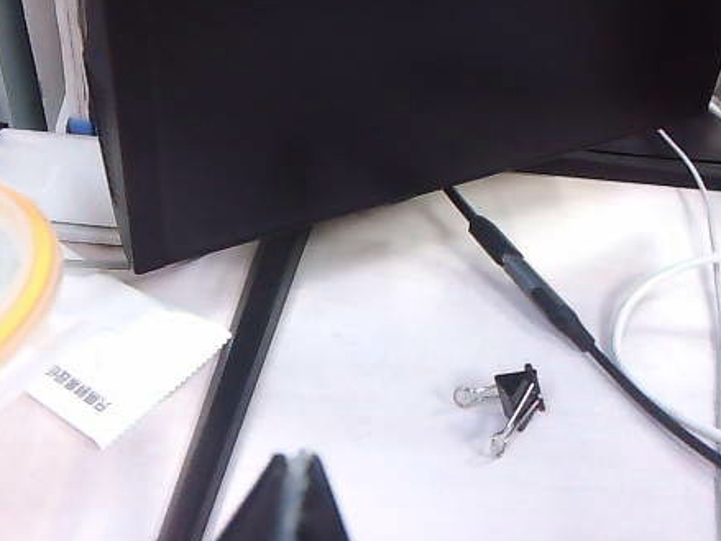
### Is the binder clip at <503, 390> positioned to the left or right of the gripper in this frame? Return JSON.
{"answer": "right"}

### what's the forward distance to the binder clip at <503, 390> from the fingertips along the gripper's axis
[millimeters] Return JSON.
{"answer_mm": 156}

